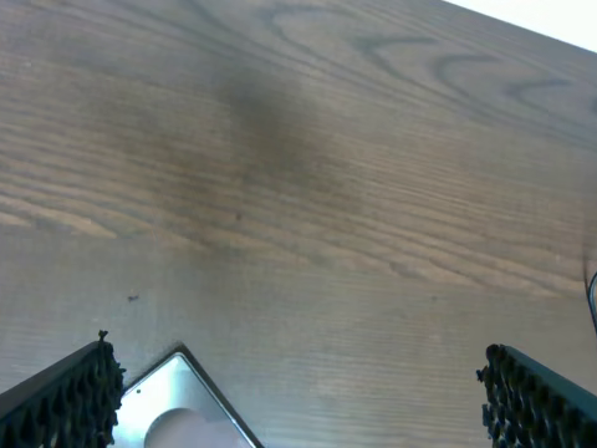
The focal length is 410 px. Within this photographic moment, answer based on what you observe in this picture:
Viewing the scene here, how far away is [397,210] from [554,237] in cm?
20.2

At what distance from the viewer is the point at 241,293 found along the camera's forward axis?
13.44 inches

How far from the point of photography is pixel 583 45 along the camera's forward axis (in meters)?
0.551

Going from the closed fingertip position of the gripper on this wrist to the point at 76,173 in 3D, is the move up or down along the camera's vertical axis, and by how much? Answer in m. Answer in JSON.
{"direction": "up", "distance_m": 0.074}

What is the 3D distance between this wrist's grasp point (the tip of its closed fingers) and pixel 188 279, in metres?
0.255

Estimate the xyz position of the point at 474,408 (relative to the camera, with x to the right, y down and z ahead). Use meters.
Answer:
(0.165, 0.173, 0.371)

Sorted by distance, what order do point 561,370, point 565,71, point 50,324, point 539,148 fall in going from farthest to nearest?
point 565,71, point 539,148, point 561,370, point 50,324

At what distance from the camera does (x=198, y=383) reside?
12.39 inches

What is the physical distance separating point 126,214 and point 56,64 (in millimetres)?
145

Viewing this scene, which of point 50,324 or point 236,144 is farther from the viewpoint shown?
point 236,144

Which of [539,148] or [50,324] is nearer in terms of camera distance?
[50,324]

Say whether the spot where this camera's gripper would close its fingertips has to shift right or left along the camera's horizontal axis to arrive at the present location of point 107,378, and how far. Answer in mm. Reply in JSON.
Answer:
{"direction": "left", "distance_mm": 44}

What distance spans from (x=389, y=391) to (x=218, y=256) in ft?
0.628

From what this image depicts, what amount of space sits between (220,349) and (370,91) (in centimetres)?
29.8

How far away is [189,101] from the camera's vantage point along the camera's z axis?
37.3cm

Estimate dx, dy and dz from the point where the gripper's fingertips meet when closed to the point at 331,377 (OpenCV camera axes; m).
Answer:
(0.026, 0.097, 0.248)

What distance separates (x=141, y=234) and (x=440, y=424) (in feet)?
1.018

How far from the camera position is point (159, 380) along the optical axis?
30.8cm

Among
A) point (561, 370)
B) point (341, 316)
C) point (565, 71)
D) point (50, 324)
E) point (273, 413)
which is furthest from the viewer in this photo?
point (565, 71)

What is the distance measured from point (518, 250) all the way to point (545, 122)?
0.602ft

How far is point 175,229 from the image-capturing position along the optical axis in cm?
34.0

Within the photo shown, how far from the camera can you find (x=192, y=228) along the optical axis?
344 mm

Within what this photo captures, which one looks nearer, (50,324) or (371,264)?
(50,324)

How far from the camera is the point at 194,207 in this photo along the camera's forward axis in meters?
0.349

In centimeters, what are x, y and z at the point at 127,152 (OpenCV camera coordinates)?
(-14.4, -6.0, 34.6)

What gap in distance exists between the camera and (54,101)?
0.340 meters

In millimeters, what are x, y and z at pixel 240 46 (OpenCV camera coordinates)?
(-57, -176, 402)
